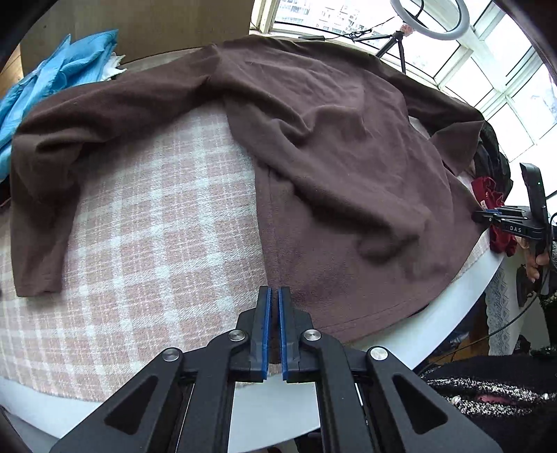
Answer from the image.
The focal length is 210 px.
Measured from the camera, pixel <377, 152> is 236 millimetres away.
Depth-wise, of pixel <342, 232> and pixel <438, 160>, the nearer is pixel <342, 232>.
Measured from the camera, pixel <299, 226> is 171 millimetres away.
distance from pixel <373, 329> to pixel <342, 232> is roughly 88 millimetres
Measured from the camera, pixel <131, 163> is 202 millimetres away.
